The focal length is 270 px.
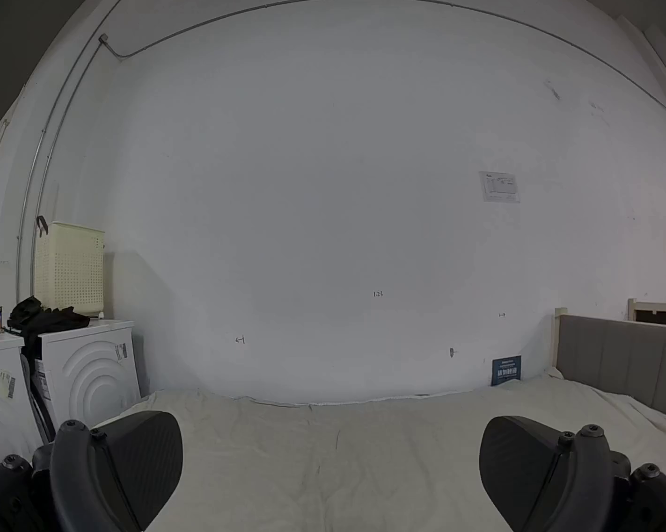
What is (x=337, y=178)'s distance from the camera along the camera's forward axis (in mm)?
1194

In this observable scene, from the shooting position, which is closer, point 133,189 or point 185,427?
point 185,427

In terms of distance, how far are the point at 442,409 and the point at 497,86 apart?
1.786 metres

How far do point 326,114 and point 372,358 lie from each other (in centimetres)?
120.1

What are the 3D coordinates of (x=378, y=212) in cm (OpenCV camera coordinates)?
(20.4, -24.1, 116.8)

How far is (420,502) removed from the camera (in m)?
0.394

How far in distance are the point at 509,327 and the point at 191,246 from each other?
5.279 feet

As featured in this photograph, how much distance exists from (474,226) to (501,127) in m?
0.652

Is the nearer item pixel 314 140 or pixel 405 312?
pixel 405 312

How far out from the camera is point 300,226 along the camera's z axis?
118.6 cm

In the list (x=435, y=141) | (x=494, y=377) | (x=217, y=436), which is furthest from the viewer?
(x=435, y=141)

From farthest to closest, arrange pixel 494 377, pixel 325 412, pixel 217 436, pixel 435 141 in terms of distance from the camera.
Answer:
pixel 435 141
pixel 494 377
pixel 325 412
pixel 217 436

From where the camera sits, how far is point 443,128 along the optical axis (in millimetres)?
1184

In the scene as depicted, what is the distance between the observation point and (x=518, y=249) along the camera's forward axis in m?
1.107

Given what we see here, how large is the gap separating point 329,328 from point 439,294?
0.512 meters

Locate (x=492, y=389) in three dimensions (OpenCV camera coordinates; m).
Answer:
(0.717, 0.544, 0.971)

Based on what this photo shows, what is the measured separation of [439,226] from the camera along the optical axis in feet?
3.755

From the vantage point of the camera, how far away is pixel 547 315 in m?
1.060

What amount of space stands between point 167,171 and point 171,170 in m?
0.028

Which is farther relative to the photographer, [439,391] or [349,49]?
[349,49]

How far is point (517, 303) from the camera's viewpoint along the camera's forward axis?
1083mm

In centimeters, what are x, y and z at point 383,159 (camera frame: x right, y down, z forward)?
(23.5, -50.6, 118.8)

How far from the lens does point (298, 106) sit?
1.240 m
